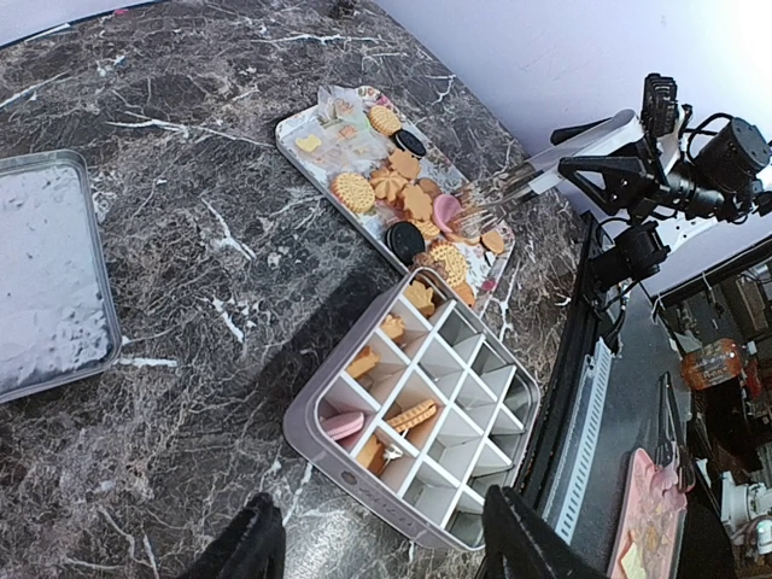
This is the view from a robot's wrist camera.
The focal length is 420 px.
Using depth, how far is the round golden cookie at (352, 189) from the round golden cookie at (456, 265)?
13.5 cm
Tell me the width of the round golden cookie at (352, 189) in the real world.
4.7 cm
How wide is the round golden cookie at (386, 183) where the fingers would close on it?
3.4 cm
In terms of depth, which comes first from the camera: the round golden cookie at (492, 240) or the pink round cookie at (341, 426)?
the pink round cookie
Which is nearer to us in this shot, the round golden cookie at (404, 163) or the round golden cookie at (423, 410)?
the round golden cookie at (423, 410)
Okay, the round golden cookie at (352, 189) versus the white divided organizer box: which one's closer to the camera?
the white divided organizer box
